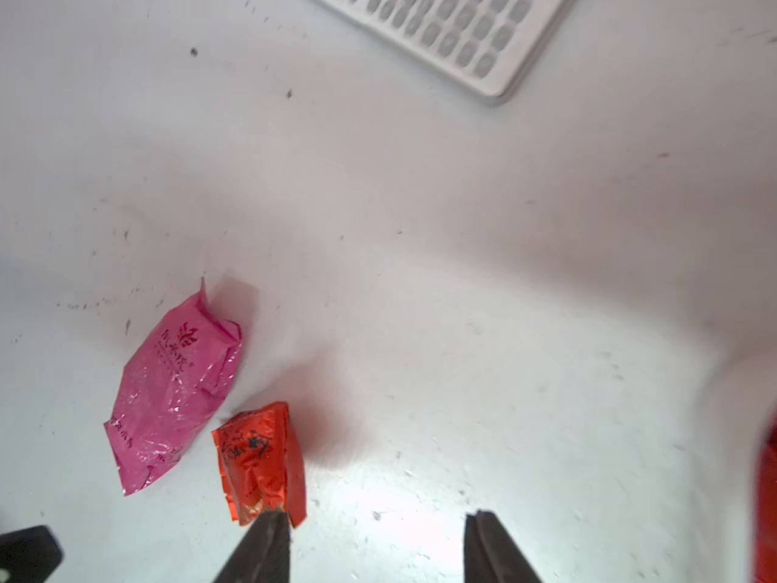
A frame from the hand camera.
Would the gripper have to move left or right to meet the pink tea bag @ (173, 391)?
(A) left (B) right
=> (A)
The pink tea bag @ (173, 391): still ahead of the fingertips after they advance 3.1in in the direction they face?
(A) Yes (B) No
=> (A)
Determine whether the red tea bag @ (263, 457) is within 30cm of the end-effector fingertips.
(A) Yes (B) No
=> (A)
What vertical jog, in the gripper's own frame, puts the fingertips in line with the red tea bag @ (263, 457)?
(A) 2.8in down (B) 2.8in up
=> (A)
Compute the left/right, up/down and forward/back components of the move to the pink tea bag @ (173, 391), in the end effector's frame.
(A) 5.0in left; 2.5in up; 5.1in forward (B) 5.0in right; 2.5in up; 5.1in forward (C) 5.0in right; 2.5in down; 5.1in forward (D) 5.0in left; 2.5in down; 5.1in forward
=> (D)
